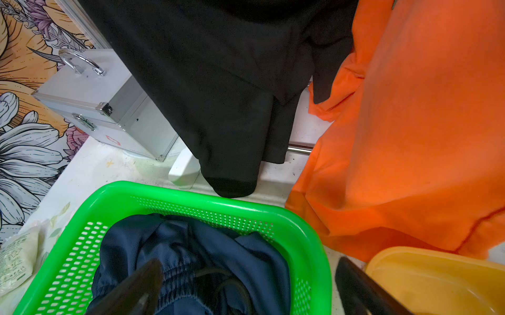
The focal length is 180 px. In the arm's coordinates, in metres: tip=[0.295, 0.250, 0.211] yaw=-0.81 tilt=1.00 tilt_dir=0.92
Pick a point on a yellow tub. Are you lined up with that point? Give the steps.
Yellow tub: pixel (440, 283)
Going straight down, the gripper lands at: (278, 270)
Offset right in the image: about 0.195 m
Offset up in the image: about -0.013 m
Image right, in the arm's axes = (cos(yaw), sin(yaw)) = (cos(-0.81), sin(-0.81)) = (0.689, -0.724)
Image up, in the arm's axes = (-sin(yaw), cos(yaw)) = (0.724, 0.689)
Move = offset right * image right + offset up * image up = 0.195 * (0.689, -0.724) + (-0.013) * (0.724, 0.689) = (0.125, -0.150) m
New position = tip + move = (0.295, 0.250) + (0.125, -0.150) = (0.420, 0.100) m
Distance to move = sqrt(0.125^2 + (-0.150)^2) = 0.195 m
Lined up (within 0.02 m)? 0.195 >= 0.02, so no
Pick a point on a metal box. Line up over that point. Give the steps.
Metal box: pixel (106, 104)
Going straight down, the gripper lands at: (278, 270)
Offset right in the image: about -0.254 m
Offset up in the image: about 0.221 m
Image right, in the arm's axes = (cos(yaw), sin(yaw)) = (cos(-0.81), sin(-0.81)) = (0.689, -0.724)
Image up, in the arm's axes = (-sin(yaw), cos(yaw)) = (0.724, 0.689)
Move = offset right * image right + offset up * image up = -0.254 * (0.689, -0.724) + 0.221 * (0.724, 0.689) = (-0.015, 0.336) m
New position = tip + move = (0.295, 0.250) + (-0.015, 0.336) = (0.280, 0.586) m
Distance to move = sqrt((-0.015)^2 + 0.336^2) = 0.336 m
Lined up already (within 0.02 m)? 0.336 >= 0.02, so no
